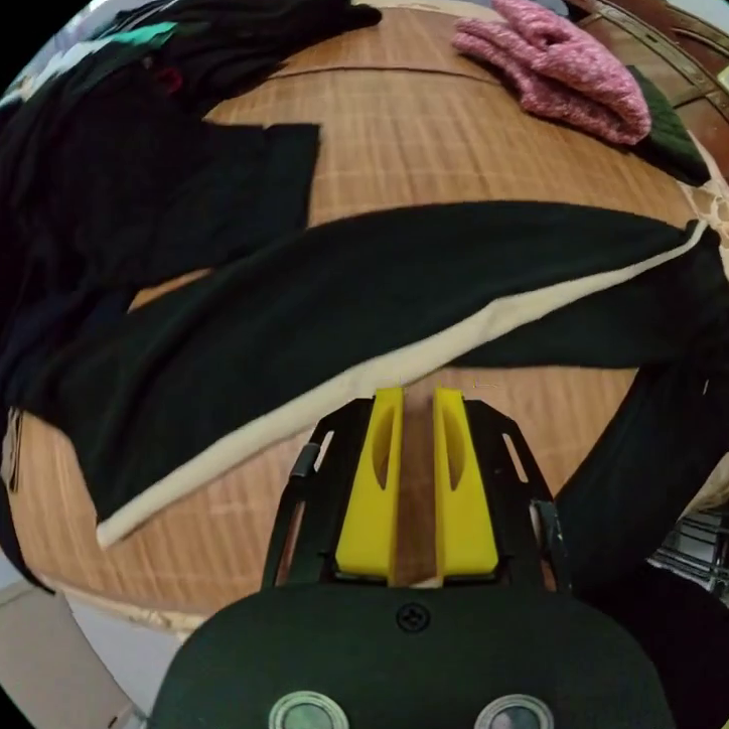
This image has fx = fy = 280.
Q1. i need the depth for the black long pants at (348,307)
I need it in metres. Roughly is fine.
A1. 0.24 metres

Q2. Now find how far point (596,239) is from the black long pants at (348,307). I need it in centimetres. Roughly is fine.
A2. 31 centimetres

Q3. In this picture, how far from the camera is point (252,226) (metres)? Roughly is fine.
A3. 0.26 metres

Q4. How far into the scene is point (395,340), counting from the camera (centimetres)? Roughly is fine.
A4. 24 centimetres

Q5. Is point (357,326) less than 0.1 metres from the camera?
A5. No

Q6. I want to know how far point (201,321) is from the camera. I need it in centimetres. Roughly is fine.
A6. 24 centimetres

